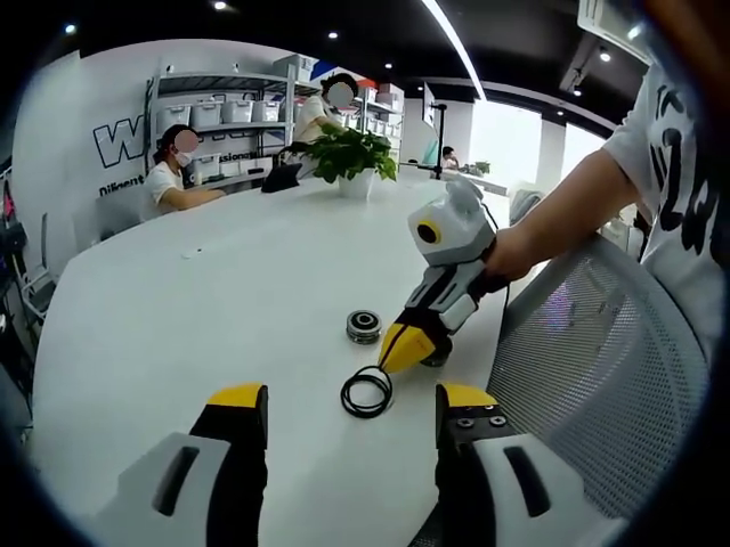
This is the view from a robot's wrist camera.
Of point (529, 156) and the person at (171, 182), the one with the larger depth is point (529, 156).
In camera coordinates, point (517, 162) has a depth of 357.2 centimeters.
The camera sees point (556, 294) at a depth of 25.5 centimeters.
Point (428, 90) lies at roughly 153.5 centimeters from the camera.
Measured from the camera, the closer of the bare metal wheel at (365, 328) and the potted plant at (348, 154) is the bare metal wheel.
